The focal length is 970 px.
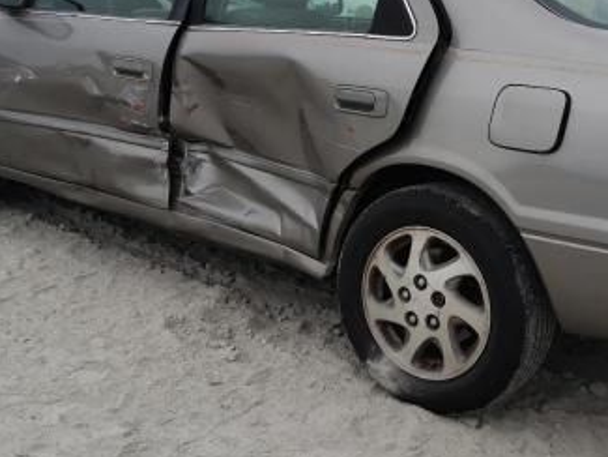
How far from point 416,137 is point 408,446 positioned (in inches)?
33.7

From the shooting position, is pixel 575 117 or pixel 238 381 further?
pixel 238 381

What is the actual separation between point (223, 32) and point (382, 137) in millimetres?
790

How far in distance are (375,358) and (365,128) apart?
2.31 ft

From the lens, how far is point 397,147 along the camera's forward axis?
2.73m

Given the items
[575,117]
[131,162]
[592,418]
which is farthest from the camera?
[131,162]

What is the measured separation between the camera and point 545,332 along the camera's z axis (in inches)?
102

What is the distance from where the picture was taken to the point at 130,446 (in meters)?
2.67

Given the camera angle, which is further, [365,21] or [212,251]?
[212,251]

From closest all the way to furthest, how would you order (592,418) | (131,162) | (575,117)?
1. (575,117)
2. (592,418)
3. (131,162)

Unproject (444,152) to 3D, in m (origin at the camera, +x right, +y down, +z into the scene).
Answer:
(0.38, -0.21, 2.61)

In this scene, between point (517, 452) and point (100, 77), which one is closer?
point (517, 452)

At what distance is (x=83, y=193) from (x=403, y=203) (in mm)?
1565

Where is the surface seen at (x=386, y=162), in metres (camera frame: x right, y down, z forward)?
(0.24, -0.19, 2.76)

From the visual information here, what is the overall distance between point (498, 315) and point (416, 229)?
1.13 ft

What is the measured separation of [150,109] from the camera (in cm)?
340

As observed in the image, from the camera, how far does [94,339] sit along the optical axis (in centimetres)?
330

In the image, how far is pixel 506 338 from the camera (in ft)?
8.44

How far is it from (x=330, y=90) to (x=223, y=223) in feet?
2.23

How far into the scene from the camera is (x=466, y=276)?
2.67 m

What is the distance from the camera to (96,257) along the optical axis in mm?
4024

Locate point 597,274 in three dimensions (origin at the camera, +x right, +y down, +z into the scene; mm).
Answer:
(739, 116, 2387)

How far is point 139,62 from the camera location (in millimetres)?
3423
